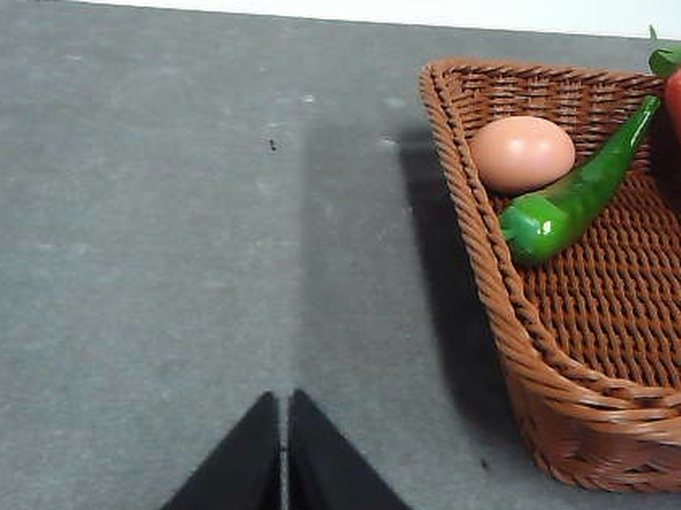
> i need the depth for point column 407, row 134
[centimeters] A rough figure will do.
about 52 centimeters
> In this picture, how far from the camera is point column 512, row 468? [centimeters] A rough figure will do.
about 28 centimeters
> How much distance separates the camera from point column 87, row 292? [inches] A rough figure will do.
about 13 inches
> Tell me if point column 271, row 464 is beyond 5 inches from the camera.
nope
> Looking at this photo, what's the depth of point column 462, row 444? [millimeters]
about 286 millimeters
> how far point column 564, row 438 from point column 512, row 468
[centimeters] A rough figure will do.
about 3 centimeters
